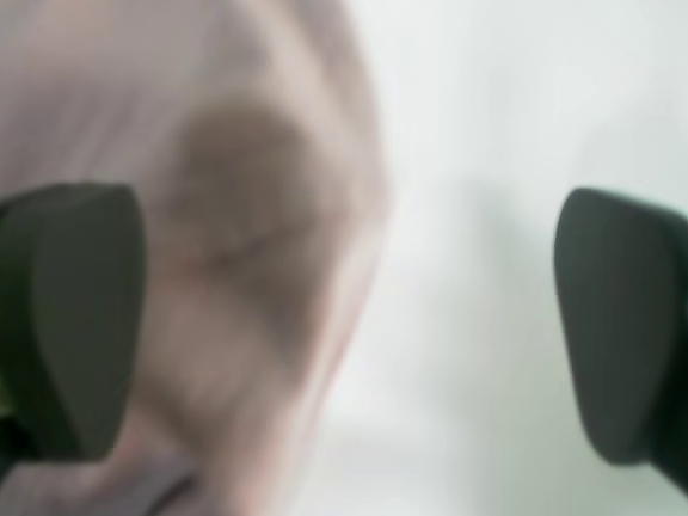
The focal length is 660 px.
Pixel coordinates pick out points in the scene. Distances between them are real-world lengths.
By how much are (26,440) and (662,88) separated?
0.168m

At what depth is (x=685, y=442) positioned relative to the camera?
2.81 inches

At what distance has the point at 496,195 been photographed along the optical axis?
17.1 cm

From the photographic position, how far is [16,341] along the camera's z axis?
0.069 metres

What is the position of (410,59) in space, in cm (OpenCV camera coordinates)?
(1.8, -5.5, 18.1)

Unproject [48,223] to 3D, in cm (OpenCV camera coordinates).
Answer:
(-3.3, -0.4, 7.3)

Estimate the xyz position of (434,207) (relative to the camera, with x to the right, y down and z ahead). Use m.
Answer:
(0.024, -0.013, 0.172)

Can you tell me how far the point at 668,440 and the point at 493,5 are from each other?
0.137 metres

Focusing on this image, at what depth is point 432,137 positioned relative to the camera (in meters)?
0.177

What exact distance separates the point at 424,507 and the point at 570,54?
124mm

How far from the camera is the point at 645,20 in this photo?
0.174m

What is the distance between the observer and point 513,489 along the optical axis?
0.533ft

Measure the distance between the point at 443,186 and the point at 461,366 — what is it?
1.84 inches

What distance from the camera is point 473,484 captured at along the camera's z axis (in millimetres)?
164

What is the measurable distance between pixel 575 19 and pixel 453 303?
0.083 meters

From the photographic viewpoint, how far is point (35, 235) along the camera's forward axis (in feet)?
0.231

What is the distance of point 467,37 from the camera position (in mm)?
179
